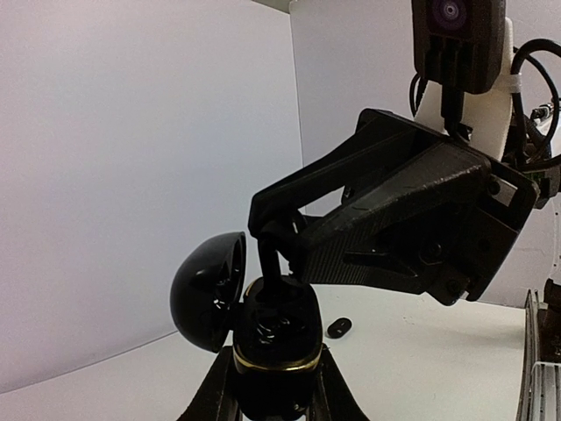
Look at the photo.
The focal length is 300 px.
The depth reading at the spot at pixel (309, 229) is 8.3 cm.
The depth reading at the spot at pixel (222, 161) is 76.8 cm.
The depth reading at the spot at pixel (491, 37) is 7.6 cm.
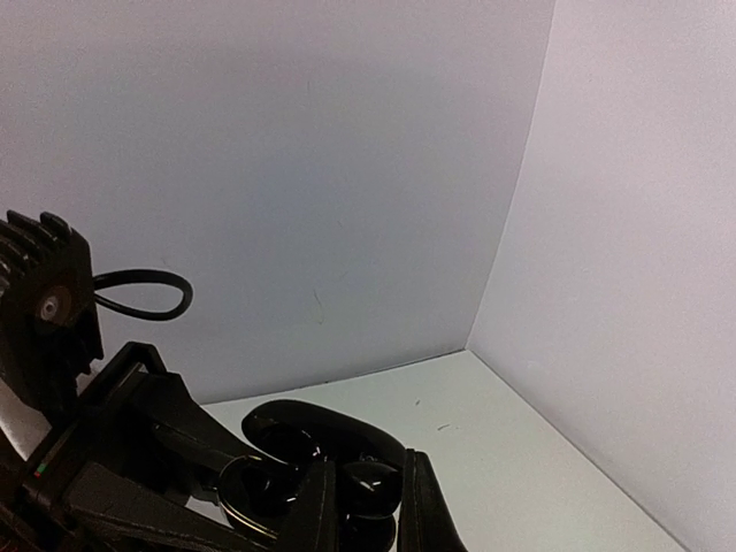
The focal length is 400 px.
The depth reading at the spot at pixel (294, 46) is 38.8 cm.
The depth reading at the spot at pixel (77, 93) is 30.0 cm.
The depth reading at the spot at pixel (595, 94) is 49.2 cm.
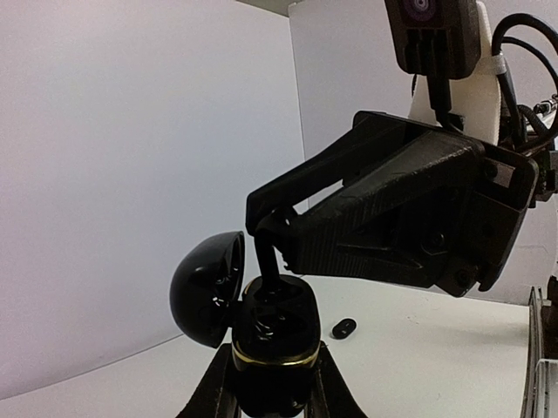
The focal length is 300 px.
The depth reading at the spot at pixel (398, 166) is 9.4 cm.
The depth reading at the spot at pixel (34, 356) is 41.9 cm.
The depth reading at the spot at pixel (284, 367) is 6.8 cm.
